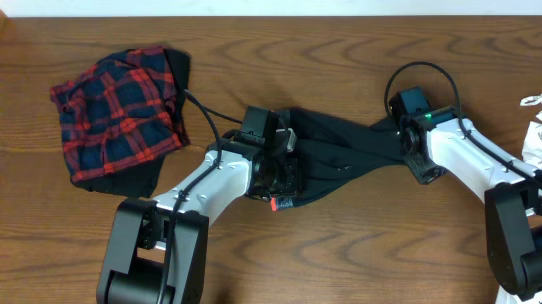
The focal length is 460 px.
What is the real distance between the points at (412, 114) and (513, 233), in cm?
31.2
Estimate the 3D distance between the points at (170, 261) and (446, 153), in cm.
38.6
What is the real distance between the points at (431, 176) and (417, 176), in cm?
2.6
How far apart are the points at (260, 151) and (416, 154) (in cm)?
24.5
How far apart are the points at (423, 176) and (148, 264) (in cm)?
53.3
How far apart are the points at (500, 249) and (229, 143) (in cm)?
39.4
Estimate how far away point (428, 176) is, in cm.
84.9
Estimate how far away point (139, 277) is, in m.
0.471
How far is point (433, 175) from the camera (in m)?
0.845
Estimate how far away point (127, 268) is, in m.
0.466
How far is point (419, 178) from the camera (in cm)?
85.5
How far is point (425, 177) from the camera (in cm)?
85.1
